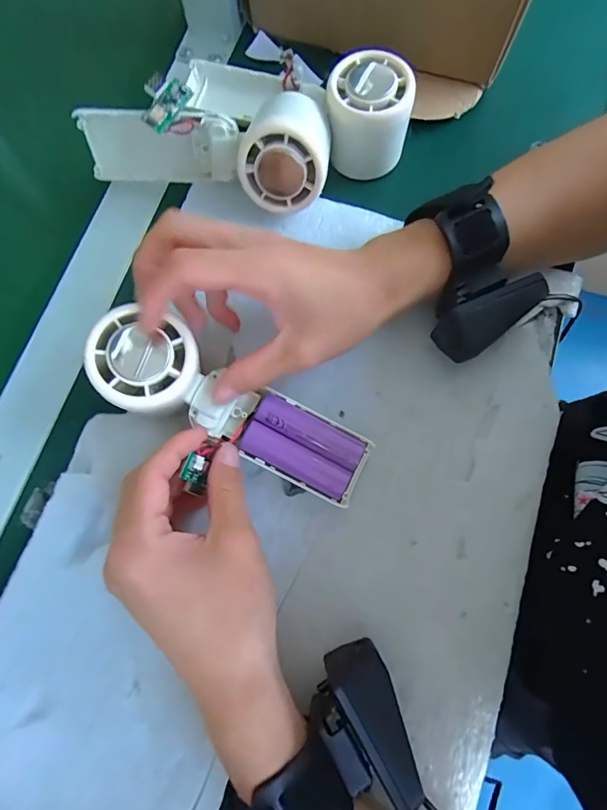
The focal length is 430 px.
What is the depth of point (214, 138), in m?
0.259
